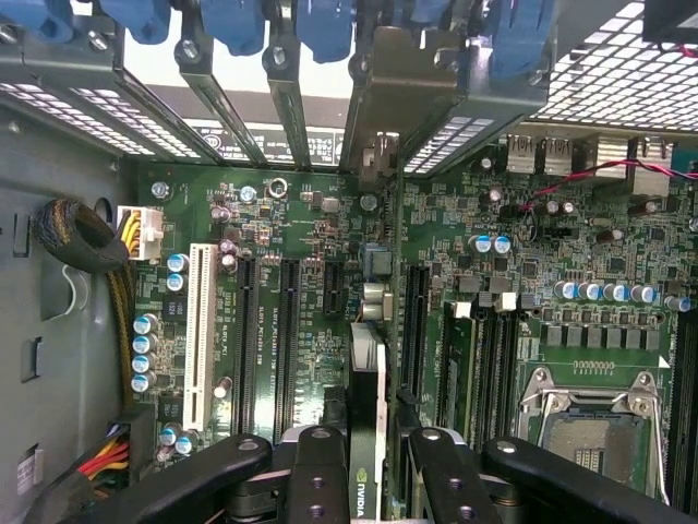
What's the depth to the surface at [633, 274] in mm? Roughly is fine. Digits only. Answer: 219
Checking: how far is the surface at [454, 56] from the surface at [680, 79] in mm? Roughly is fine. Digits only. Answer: 79
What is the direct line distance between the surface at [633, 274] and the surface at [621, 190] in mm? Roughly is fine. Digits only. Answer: 50
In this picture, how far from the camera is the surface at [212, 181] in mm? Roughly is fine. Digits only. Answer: 206
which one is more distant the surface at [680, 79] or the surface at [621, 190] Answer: surface at [621, 190]
